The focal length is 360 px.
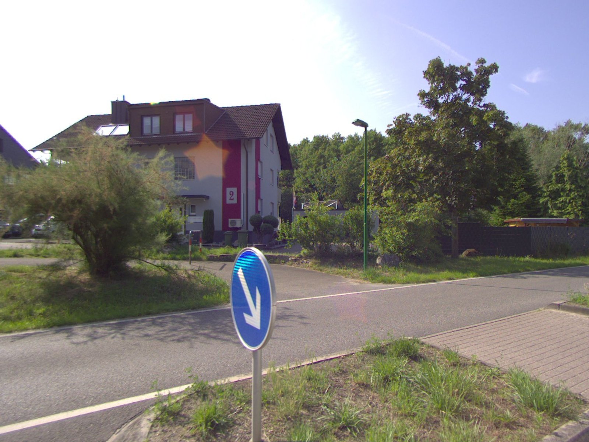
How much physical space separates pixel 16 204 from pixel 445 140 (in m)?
16.0

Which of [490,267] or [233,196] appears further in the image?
[233,196]

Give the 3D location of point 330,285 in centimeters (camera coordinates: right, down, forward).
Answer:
(88, 153, 898)

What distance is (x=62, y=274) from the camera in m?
8.32

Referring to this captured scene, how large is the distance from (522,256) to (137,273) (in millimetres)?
16007

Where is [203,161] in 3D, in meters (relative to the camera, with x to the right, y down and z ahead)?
(-6.13, -3.85, 24.39)

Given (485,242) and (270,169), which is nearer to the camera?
(485,242)

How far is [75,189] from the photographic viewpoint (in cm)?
774

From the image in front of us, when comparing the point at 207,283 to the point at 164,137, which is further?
the point at 164,137

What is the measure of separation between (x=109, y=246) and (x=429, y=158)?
12297 mm

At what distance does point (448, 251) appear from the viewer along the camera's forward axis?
17.1 metres

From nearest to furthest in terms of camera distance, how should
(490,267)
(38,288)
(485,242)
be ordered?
(38,288) < (490,267) < (485,242)

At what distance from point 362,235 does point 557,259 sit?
922 cm

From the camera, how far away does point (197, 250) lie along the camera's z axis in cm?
1424

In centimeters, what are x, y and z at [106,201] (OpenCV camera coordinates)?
(-396, -40, 759)

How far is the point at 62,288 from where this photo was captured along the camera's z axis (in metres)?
7.55

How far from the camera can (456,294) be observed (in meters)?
7.53

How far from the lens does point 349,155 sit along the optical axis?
179ft

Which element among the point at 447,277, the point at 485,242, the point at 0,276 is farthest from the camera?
the point at 485,242

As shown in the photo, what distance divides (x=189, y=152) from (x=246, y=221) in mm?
6070

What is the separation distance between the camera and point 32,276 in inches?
315

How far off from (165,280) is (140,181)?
2.39 meters

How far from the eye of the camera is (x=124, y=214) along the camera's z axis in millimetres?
8668
